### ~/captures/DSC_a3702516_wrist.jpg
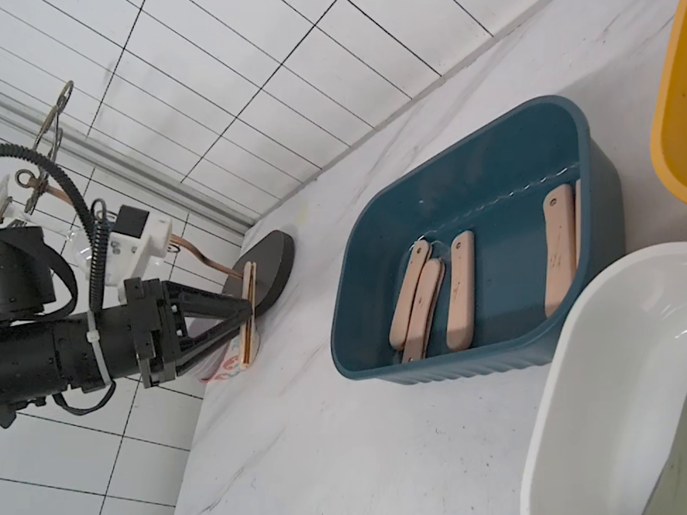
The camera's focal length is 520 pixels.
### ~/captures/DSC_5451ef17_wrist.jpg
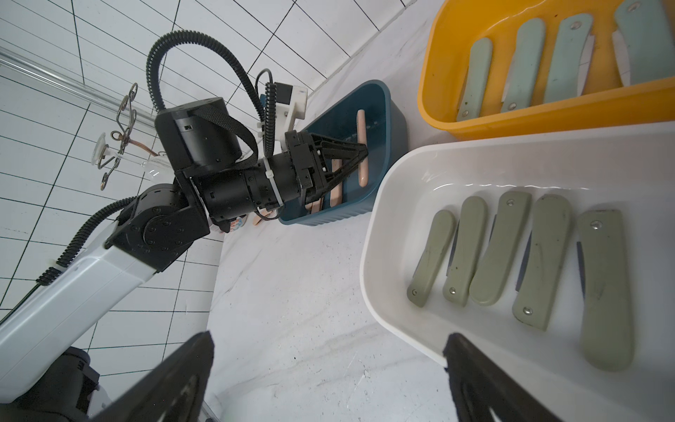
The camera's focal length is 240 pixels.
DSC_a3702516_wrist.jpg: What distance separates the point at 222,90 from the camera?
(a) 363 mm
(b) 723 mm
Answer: (b)
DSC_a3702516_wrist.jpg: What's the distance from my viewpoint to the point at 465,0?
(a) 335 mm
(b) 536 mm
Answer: (b)
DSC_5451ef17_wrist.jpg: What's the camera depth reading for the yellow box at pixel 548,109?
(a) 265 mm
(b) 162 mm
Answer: (b)
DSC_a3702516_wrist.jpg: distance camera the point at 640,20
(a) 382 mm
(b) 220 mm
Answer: (a)
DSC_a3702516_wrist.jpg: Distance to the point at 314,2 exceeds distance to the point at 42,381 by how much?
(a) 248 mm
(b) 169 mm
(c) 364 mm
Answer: (b)
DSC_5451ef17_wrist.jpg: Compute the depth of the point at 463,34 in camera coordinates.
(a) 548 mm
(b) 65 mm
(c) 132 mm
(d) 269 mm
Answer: (d)
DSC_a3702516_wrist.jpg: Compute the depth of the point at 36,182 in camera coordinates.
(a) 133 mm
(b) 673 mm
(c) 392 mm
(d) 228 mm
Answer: (b)
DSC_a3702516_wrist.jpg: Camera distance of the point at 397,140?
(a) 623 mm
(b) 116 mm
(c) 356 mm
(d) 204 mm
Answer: (a)
